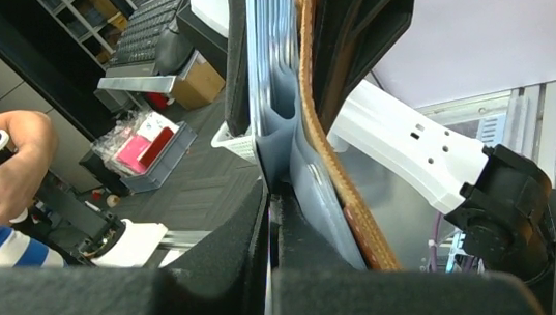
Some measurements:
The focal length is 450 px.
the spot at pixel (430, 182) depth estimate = 40.0 cm
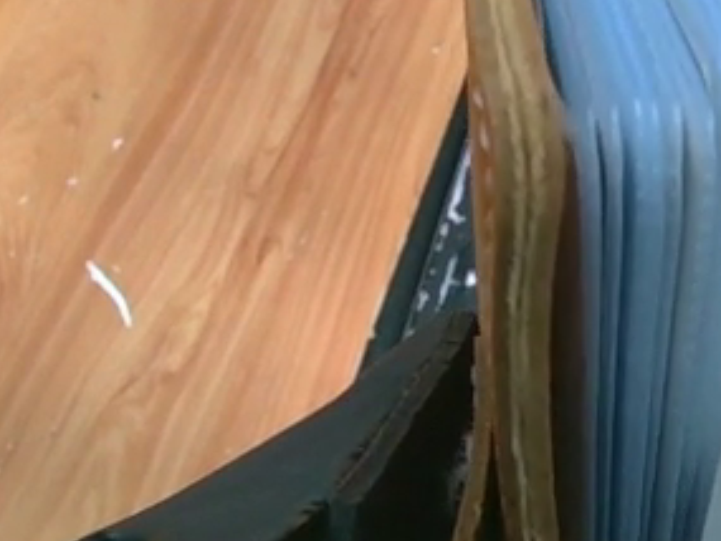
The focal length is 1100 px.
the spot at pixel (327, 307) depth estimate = 51.5 cm
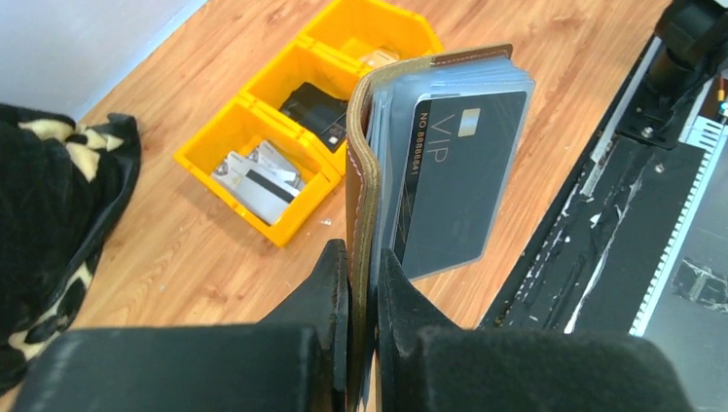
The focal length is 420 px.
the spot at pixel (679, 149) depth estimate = 51.7 cm
